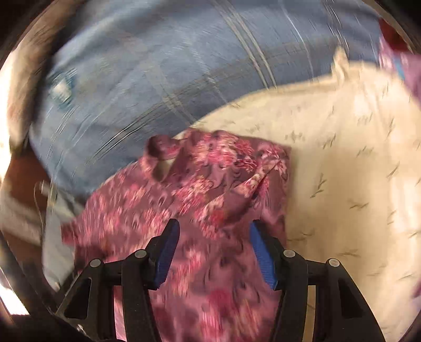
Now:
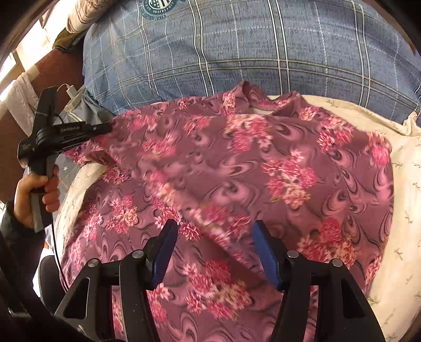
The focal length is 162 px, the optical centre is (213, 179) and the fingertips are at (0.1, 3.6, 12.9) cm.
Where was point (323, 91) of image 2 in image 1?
[221, 99]
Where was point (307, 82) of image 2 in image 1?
[201, 102]
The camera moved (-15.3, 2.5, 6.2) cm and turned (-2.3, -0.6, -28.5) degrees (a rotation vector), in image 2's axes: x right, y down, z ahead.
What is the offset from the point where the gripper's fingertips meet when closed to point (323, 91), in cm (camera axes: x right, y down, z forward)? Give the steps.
In image 1: (221, 99)
Lens distortion: too large to triangulate
Depth by eye ~ 19.4 cm
Right of the camera ~ 18.5 cm
Down from the camera ~ -14.8 cm
Offset = (right, down, depth) - fingertips = (18.5, -14.8, 19.4) - (0.1, 3.6, 12.9) = (18.4, -18.4, 6.5) cm
Between the fingers? no
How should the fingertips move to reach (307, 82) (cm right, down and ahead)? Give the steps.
In image 1: (201, 102)
Lens distortion: too large to triangulate
Depth by eye ~ 20.0 cm
Right of the camera ~ 15.7 cm
Down from the camera ~ -16.3 cm
Offset = (right, down, depth) - fingertips = (15.7, -16.3, 20.0) - (0.1, 3.6, 12.9) = (15.6, -19.9, 7.1) cm
Between the fingers? no
